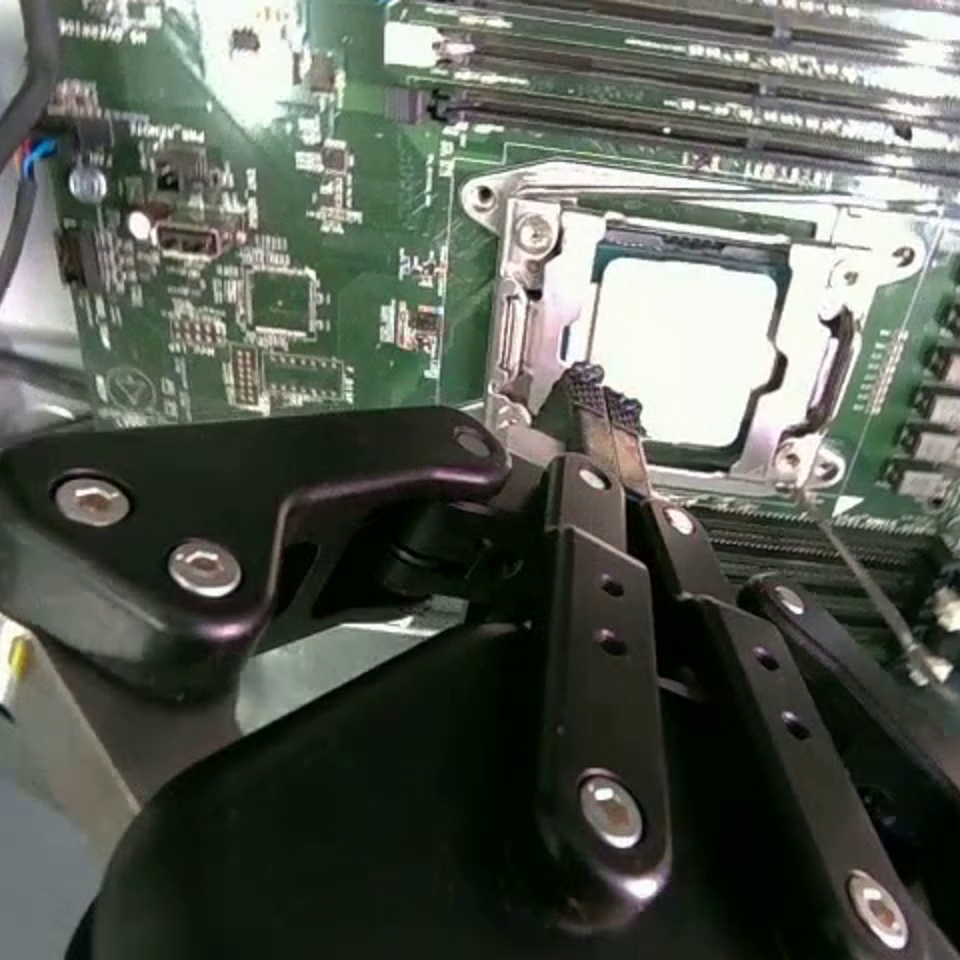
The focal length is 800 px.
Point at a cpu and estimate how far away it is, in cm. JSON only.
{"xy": [699, 341], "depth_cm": 17.9}
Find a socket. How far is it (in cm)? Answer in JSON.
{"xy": [525, 323], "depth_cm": 18.2}
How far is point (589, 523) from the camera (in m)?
0.11
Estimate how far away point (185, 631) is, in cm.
6.6
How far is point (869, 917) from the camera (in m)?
0.06
